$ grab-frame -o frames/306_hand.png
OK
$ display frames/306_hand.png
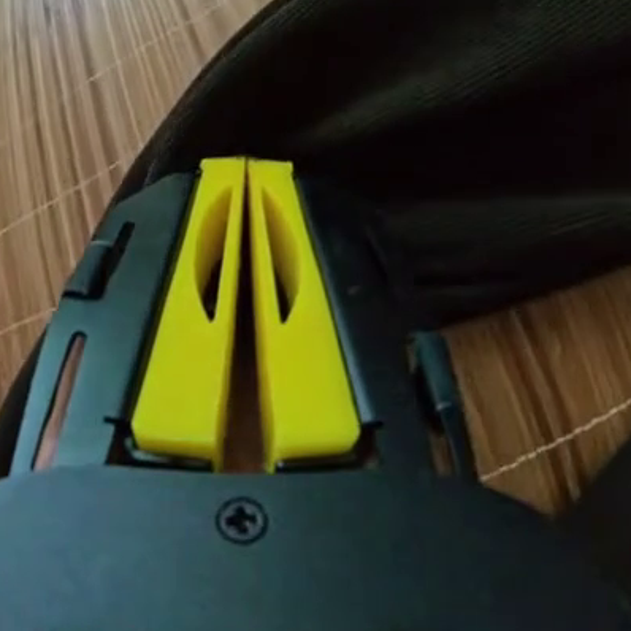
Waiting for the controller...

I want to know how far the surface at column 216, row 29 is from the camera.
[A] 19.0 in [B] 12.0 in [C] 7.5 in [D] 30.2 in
C
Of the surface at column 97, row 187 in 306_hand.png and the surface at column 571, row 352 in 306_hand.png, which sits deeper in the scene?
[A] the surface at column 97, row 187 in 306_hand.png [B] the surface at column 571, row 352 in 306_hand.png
A
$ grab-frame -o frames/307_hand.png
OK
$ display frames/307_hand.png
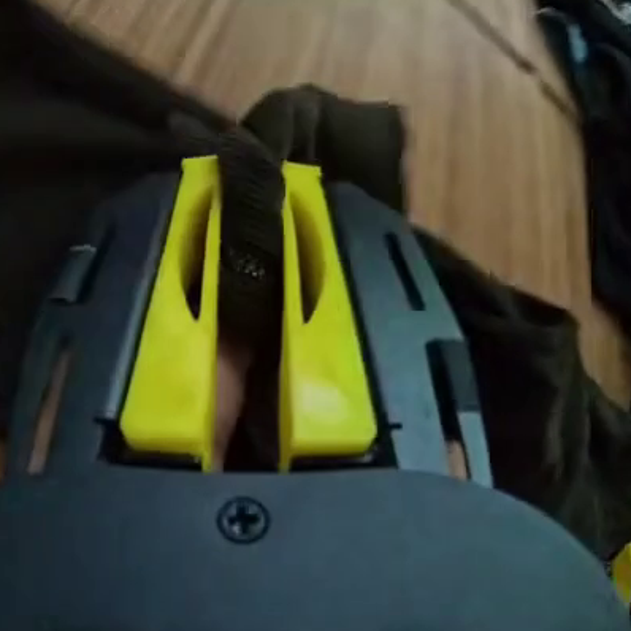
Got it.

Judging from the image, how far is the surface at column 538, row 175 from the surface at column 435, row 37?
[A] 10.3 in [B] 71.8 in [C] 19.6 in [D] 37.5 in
A
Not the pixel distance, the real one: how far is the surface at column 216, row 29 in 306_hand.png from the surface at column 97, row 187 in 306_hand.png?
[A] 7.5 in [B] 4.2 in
B
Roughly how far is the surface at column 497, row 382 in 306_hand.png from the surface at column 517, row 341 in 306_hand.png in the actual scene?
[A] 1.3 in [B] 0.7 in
B
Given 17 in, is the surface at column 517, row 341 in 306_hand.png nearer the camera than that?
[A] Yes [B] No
A
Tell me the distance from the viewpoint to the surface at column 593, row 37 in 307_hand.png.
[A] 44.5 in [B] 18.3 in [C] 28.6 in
C
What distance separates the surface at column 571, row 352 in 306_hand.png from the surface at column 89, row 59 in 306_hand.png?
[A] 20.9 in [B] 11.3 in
B
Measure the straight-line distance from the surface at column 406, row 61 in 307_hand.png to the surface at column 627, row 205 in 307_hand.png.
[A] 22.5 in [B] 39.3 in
A
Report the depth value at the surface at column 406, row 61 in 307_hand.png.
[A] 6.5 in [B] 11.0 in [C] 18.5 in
C
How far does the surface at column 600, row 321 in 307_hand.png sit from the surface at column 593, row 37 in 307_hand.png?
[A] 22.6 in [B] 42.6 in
A
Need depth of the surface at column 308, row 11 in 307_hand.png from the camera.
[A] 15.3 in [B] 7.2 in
A
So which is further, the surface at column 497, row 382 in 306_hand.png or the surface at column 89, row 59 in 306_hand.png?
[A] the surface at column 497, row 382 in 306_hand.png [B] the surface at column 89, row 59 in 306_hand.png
B
